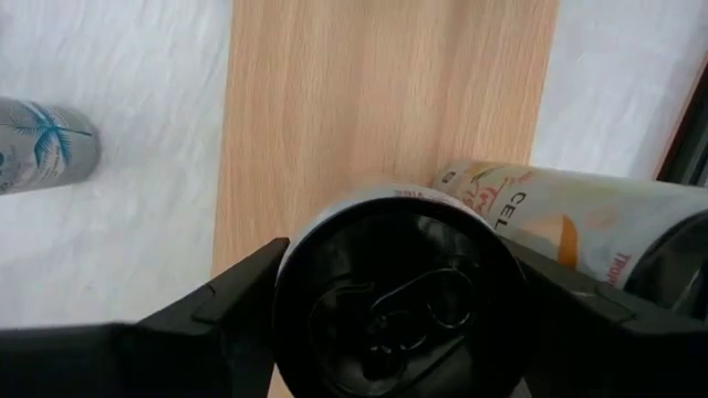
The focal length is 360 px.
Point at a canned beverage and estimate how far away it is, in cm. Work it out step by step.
Location: (48, 133)
Edge pixels: (49, 106), (49, 186)
Span in the image = 186 - 106 = 80 px
Real span: about 4.9 cm
Distance from the camera = focal length * real span / span in the image = 360 * 4.9 / 80 = 22.1 cm
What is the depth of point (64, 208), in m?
0.260
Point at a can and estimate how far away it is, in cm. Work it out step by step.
Location: (402, 314)
Edge pixels: (276, 290), (526, 290)
Span in the image = 526 - 276 = 250 px
Real span: about 5.6 cm
Distance from the camera = focal length * real span / span in the image = 360 * 5.6 / 250 = 8.1 cm
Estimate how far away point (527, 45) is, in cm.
22.3
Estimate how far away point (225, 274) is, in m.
0.078
